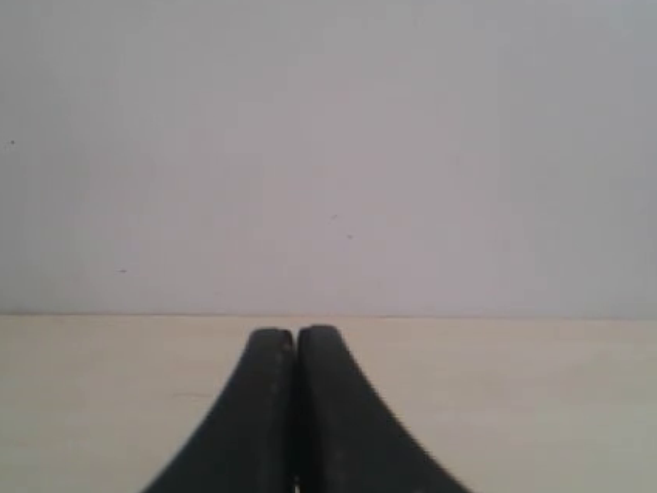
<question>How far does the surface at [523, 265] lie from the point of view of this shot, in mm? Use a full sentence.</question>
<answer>From the viewpoint of this photo, the surface at [523, 265] is 627 millimeters away.</answer>
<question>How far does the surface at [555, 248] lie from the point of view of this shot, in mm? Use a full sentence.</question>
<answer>From the viewpoint of this photo, the surface at [555, 248] is 623 millimeters away.</answer>
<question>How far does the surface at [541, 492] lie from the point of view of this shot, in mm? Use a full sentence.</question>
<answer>From the viewpoint of this photo, the surface at [541, 492] is 440 millimeters away.</answer>
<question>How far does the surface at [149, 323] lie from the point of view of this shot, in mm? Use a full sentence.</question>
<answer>From the viewpoint of this photo, the surface at [149, 323] is 606 millimeters away.</answer>
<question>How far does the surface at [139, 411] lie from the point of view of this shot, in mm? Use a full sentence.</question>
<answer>From the viewpoint of this photo, the surface at [139, 411] is 491 millimeters away.</answer>
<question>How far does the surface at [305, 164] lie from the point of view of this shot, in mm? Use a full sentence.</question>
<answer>From the viewpoint of this photo, the surface at [305, 164] is 578 millimeters away.</answer>
